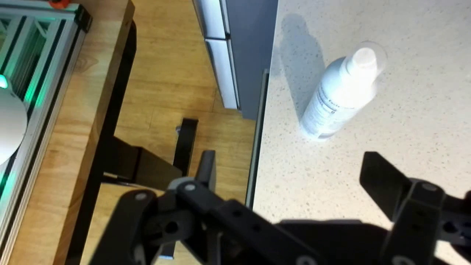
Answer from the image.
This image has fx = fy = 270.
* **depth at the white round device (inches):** 16.8
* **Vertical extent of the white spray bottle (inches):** 7.1
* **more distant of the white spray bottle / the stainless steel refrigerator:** stainless steel refrigerator
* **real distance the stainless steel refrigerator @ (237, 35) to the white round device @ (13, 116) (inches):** 21.0
